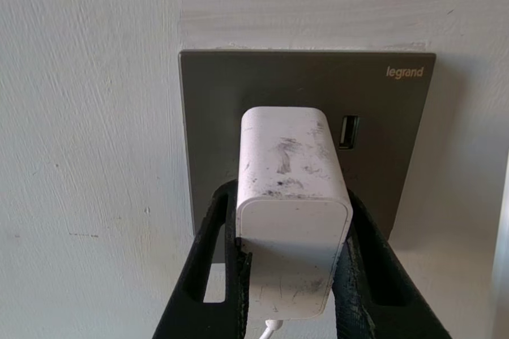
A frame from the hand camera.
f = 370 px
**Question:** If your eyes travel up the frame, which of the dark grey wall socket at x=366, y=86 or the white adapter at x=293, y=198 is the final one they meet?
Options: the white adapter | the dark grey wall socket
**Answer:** the dark grey wall socket

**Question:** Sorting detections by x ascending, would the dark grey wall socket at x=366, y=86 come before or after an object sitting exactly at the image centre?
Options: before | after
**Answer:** after

